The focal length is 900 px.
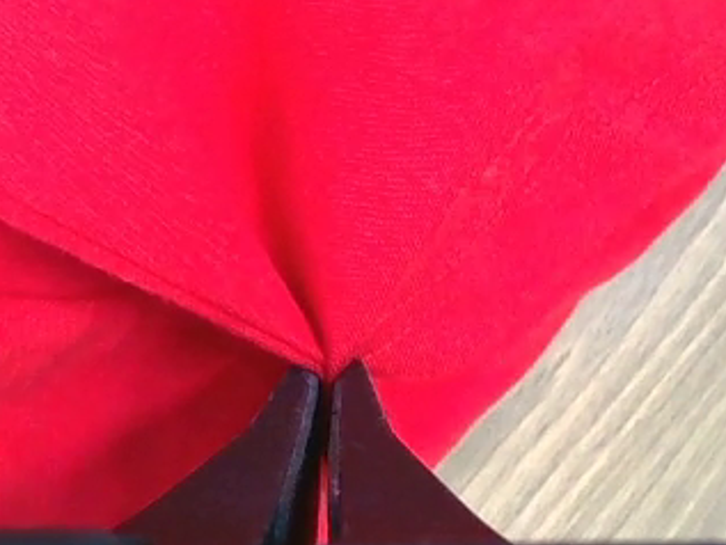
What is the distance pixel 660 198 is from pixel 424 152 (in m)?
0.05

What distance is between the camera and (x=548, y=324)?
0.556 ft

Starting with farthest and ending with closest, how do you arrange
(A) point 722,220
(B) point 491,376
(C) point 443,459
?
(A) point 722,220 → (C) point 443,459 → (B) point 491,376

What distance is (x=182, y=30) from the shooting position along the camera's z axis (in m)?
0.14

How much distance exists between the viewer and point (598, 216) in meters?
0.16

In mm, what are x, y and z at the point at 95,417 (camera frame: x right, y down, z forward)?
(-43, 23, 143)

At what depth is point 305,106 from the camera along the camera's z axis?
143mm

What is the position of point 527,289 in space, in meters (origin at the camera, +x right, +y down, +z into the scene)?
(0.029, 0.003, 0.159)

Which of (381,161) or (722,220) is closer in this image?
(381,161)

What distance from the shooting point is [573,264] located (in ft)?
0.54

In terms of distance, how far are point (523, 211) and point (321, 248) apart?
0.126 feet

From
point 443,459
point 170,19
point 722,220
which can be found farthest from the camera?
point 722,220

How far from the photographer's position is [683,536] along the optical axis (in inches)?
8.97

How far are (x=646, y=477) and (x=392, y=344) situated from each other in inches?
4.11

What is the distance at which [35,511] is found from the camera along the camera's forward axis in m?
0.14

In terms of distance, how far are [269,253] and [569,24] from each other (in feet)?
0.23

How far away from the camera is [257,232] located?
0.14 m

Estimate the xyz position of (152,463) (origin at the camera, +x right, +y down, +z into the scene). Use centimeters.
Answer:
(-3.5, 3.2, 14.8)

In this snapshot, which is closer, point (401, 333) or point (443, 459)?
point (401, 333)

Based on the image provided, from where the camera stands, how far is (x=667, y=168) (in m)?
0.17

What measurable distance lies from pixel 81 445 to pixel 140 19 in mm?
67

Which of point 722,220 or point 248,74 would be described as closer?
point 248,74
